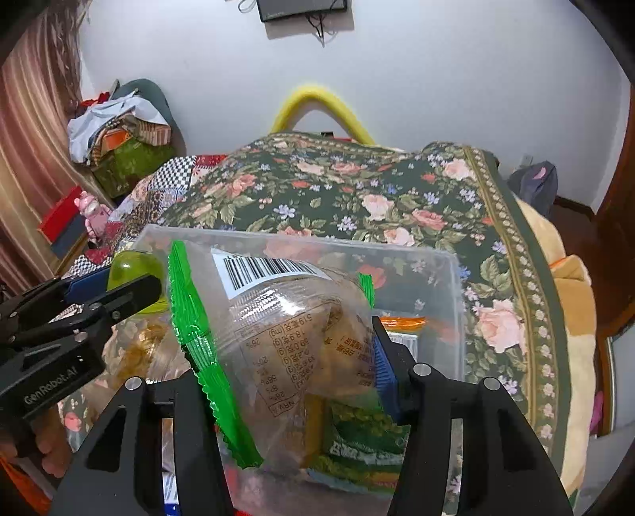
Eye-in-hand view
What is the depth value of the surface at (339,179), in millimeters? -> 397 mm.
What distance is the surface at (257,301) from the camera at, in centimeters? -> 7.9 cm.
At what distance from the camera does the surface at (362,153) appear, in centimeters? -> 51.0 cm.
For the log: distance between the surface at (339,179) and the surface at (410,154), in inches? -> 6.2 in.
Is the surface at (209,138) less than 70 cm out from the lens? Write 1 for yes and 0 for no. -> 0
